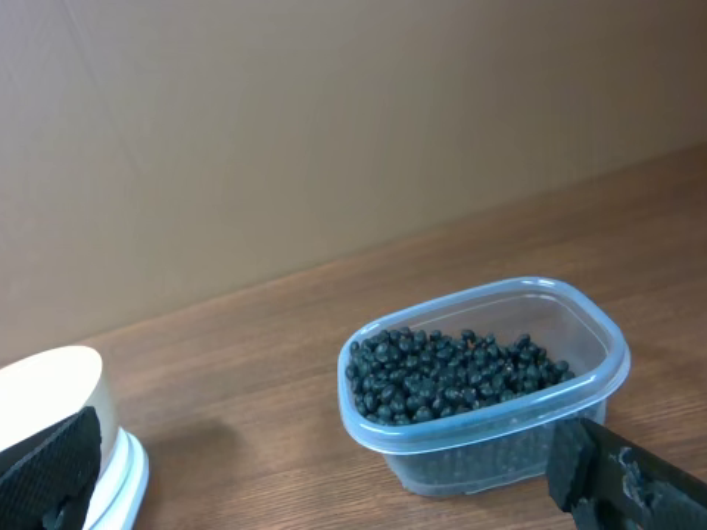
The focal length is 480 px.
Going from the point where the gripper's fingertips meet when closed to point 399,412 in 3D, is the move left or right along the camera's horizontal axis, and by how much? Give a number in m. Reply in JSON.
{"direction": "right", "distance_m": 0.030}

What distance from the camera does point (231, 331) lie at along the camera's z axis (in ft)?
1.824

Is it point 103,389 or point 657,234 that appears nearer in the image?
point 103,389

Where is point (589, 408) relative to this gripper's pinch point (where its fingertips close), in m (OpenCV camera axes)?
(0.121, 0.037, 0.146)

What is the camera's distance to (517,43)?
539 millimetres

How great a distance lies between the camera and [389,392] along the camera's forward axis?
28.0 centimetres

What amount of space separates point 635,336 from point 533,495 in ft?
0.515

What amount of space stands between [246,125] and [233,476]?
1.254 feet

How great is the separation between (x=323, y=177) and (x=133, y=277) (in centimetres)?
29.5

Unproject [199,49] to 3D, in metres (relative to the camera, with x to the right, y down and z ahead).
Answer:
(-0.169, -0.237, 0.514)

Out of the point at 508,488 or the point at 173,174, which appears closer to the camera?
the point at 508,488

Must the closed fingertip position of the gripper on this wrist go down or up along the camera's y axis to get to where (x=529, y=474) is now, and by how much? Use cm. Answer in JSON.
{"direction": "down", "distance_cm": 8.5}

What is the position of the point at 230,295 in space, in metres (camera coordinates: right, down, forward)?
(-0.169, 0.041, 0.648)

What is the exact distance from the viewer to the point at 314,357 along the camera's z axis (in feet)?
1.509

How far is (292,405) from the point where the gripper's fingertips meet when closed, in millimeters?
326

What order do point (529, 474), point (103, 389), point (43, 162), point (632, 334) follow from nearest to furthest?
point (529, 474)
point (103, 389)
point (632, 334)
point (43, 162)

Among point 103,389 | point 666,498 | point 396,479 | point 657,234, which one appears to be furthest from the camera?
point 657,234

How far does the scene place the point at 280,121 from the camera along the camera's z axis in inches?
21.92

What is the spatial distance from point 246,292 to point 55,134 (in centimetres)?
29.8

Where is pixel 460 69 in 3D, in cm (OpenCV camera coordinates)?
(12.1, -22.2, 54.7)

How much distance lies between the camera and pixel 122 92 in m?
0.528

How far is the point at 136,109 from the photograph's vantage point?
0.538m

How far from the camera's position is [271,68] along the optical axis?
1.736ft

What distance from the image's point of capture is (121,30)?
49.9 cm

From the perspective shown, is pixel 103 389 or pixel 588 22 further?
pixel 588 22

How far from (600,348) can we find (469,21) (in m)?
0.402

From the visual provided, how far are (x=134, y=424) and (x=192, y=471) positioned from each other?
116mm
